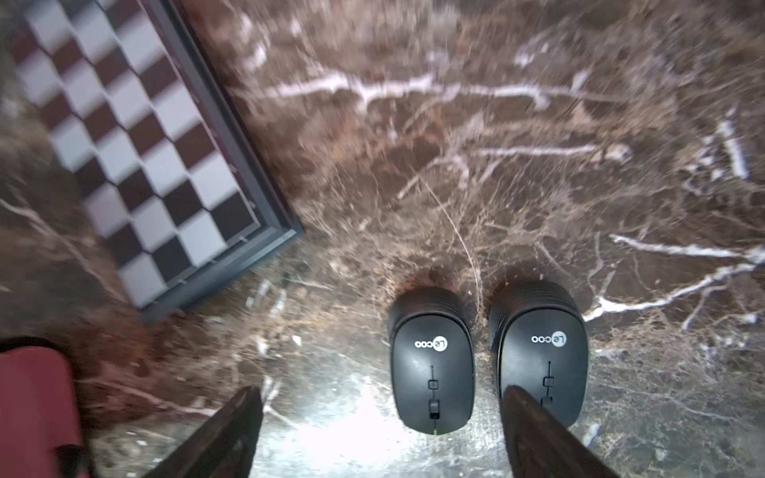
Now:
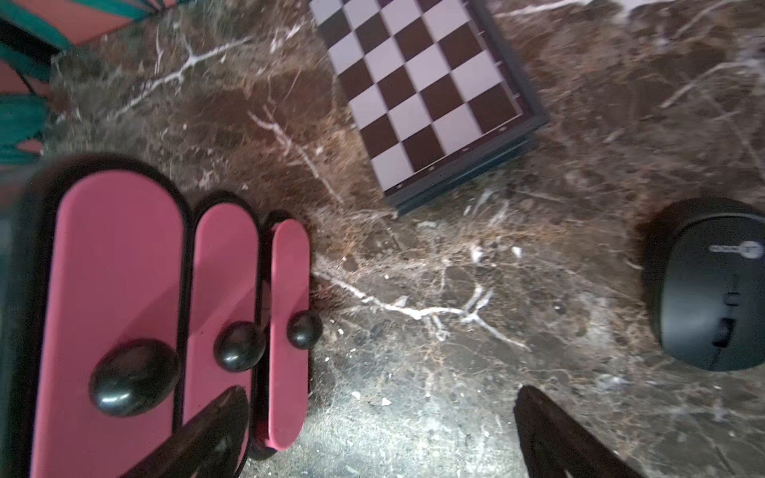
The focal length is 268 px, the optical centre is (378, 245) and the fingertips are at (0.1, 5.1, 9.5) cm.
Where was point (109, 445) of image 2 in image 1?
out of view
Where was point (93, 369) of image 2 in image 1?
out of view
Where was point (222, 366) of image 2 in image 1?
out of view
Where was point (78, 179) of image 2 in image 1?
out of view
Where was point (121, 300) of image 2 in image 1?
out of view
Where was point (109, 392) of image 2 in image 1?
out of view
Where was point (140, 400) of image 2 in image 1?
out of view
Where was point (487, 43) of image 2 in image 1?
[220, 147]
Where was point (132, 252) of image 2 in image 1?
out of view
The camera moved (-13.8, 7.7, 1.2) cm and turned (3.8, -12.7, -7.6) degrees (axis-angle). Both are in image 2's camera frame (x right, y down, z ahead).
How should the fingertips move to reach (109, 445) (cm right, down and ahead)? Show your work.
Same point in image 1: out of view, so can't triangulate
Depth ≈ 11.9 cm
Right of the camera ≈ -12.0 cm
Down from the camera ≈ 8.3 cm
From the fingertips = (right, down, depth) − fingertips = (-12.0, 8.3, 11.9) − (0.1, 5.1, 9.5) = (-12.1, 3.2, 2.4) cm
Between the fingers? no
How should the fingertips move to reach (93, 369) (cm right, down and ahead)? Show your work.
Same point in image 1: out of view, so can't triangulate
Depth ≈ 11.5 cm
Right of the camera ≈ -12.3 cm
Down from the camera ≈ 5.0 cm
From the fingertips = (right, down, depth) − fingertips = (-12.3, 5.0, 11.5) − (0.1, 5.1, 9.5) = (-12.4, -0.1, 2.0) cm
Between the fingers? no
